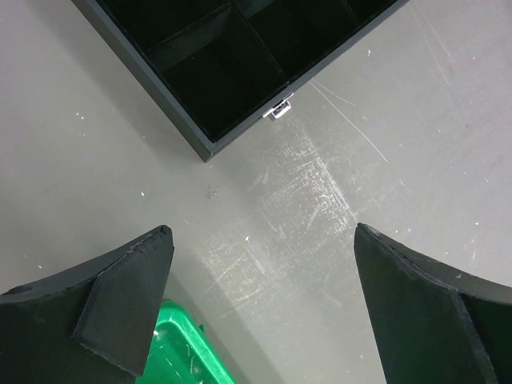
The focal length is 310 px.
fingertip distance (the green tray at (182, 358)) ... 21.6 centimetres
